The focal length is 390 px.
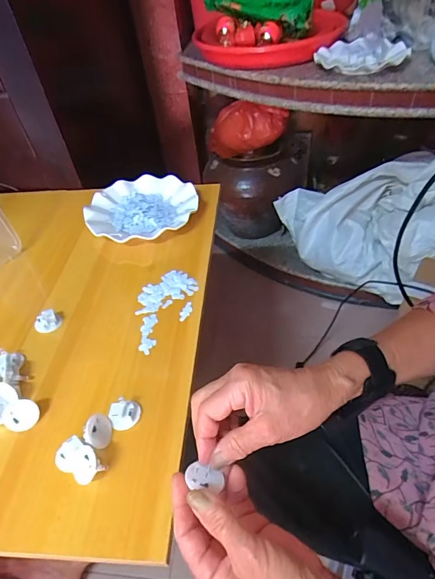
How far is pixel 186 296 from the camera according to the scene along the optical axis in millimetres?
528

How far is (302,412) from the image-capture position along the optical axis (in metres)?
0.309

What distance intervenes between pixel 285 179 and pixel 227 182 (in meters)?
0.172

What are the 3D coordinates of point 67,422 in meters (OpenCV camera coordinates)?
(-0.159, 0.141, 0.410)

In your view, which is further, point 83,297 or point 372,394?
point 83,297

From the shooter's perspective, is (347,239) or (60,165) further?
(347,239)

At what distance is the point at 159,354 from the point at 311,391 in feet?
0.680

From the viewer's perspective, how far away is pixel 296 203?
1.167m

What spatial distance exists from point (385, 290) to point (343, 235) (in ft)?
0.594

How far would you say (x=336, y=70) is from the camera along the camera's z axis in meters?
0.811

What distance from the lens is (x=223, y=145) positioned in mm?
1096

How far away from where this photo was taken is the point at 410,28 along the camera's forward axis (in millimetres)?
882

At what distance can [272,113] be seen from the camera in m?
1.041

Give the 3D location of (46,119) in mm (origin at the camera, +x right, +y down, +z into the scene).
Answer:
(-304, -301, 726)

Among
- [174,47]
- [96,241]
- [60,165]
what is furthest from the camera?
[174,47]

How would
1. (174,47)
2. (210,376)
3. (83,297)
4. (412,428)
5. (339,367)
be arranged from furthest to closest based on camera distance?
1. (174,47)
2. (210,376)
3. (83,297)
4. (412,428)
5. (339,367)

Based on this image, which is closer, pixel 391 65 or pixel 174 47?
pixel 391 65

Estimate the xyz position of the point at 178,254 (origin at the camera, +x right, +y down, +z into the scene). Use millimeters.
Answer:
(-59, -52, 601)

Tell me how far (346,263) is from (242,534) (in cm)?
85.0

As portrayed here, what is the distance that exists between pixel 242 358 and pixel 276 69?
0.678 m

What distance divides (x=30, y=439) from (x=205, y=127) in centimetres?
117.0

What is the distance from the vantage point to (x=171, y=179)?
2.349 ft

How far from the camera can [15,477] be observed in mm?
373
